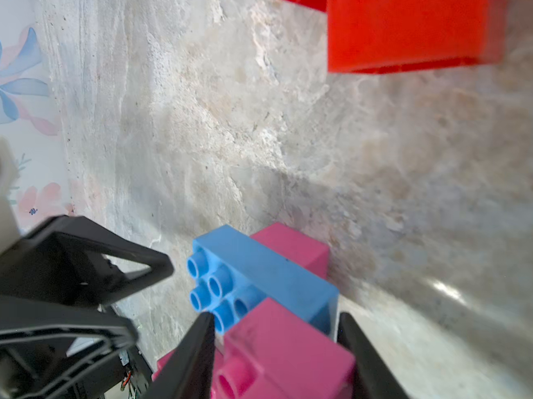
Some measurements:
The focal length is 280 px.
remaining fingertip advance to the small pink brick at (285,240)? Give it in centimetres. about 3.4 cm
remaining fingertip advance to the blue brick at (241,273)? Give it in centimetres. about 1.2 cm
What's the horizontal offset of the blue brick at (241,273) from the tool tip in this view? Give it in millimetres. left by 15 mm
